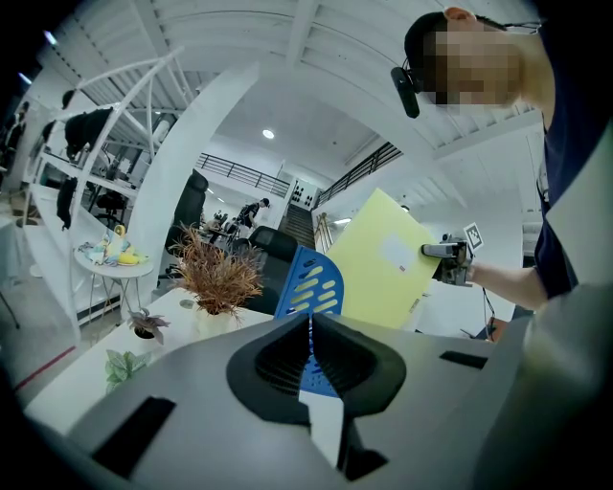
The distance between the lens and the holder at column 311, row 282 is 25.4 centimetres.
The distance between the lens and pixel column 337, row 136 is 487.3 centimetres.
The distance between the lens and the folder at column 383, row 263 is 28.6 centimetres.
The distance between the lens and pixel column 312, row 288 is 25.3 centimetres.
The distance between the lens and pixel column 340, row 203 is 418.9 centimetres.
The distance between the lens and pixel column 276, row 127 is 483.0 centimetres.
